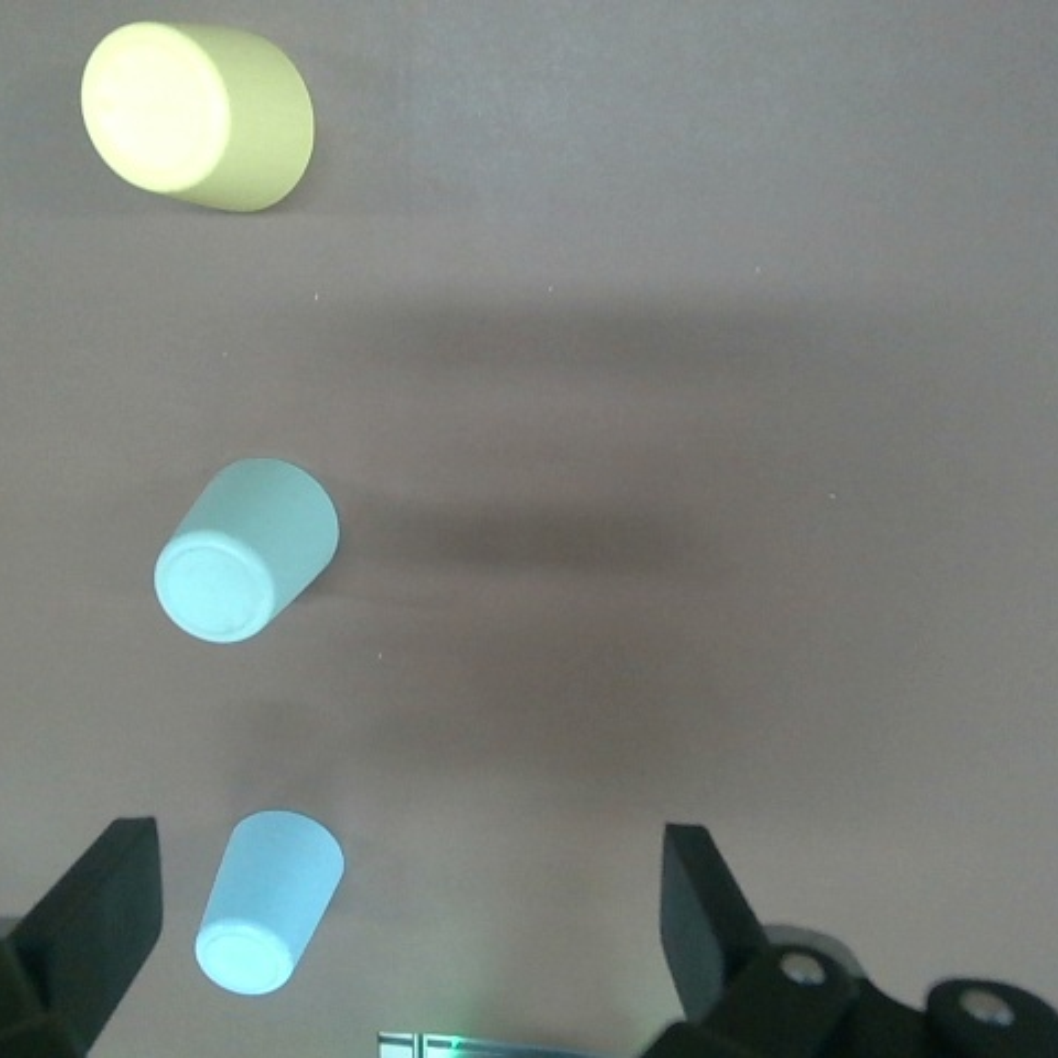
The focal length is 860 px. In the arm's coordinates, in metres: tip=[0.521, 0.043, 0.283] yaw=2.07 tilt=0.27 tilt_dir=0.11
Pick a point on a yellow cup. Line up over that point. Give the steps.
Yellow cup: at (199, 115)
Spot straight below the gripper: (507, 447)
Error right in the image ≈ -0.108 m
Error up in the image ≈ 0.147 m
Image right, in the arm's axes = (cos(yaw), sin(yaw)) = (cos(2.07), sin(2.07)) = (-0.479, 0.878)
Image up, in the arm's axes = (-sin(yaw), cos(yaw)) = (-0.878, -0.479)
Move = error right × image right + error up × image up = -0.108 × (-0.479, 0.878) + 0.147 × (-0.878, -0.479) = (-0.077, -0.165) m
Goal = tip + move = (0.521, 0.043) + (-0.077, -0.165) = (0.444, -0.122) m
Distance to move = √((-0.077)² + (-0.165)²) = 0.182 m
Lined up before moving (within 0.02 m)? 0.182 ≥ 0.02, so no
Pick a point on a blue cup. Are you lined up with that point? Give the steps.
Blue cup: at (258, 534)
Spot straight below the gripper: (507, 447)
Error right in the image ≈ -0.107 m
Error up in the image ≈ -0.023 m
Image right, in the arm's axes = (cos(yaw), sin(yaw)) = (cos(2.07), sin(2.07)) = (-0.479, 0.878)
Image up, in the arm's axes = (-sin(yaw), cos(yaw)) = (-0.878, -0.479)
Move = error right × image right + error up × image up = -0.107 × (-0.479, 0.878) + (-0.023) × (-0.878, -0.479) = (0.071, -0.083) m
Goal = tip + move = (0.521, 0.043) + (0.071, -0.083) = (0.592, -0.040) m
Distance to move = √(0.071² + (-0.083)²) = 0.109 m
Lined up (within 0.02 m)? 0.109 ≥ 0.02, so no
